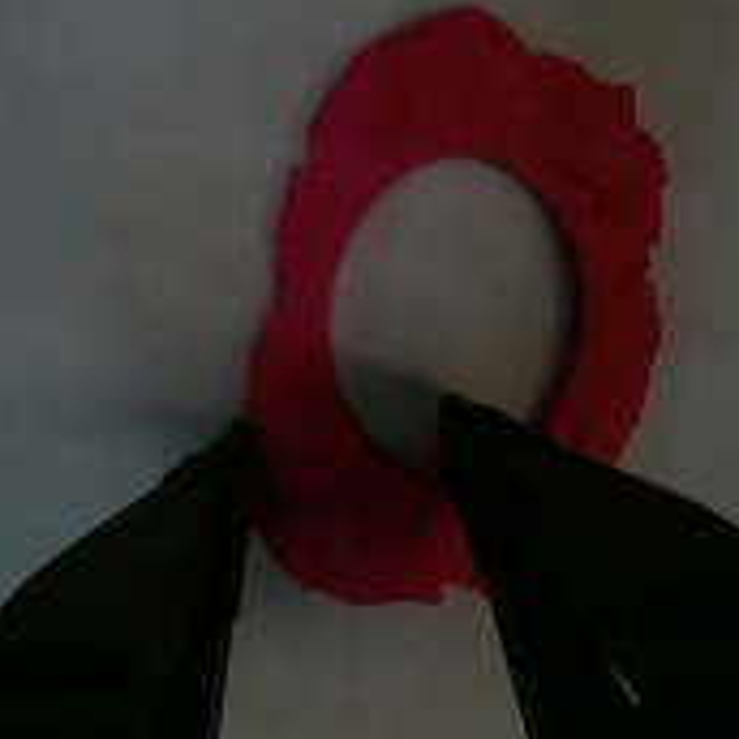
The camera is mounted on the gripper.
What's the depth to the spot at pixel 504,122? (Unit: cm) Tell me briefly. Roughly 13.7 cm from the viewpoint.
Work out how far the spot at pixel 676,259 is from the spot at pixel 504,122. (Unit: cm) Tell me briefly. Straight line: 4.9 cm.
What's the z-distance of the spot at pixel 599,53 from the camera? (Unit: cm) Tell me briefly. Around 14.1 cm.
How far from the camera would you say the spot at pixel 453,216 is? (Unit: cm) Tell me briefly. 14.3 cm from the camera.
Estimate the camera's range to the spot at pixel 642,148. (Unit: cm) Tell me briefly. Estimated at 14.3 cm.
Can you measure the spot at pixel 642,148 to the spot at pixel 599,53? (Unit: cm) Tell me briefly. Around 1.7 cm, point to point.
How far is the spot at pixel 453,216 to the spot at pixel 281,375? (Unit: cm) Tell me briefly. About 4.4 cm apart.
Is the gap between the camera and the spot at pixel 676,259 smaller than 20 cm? Yes
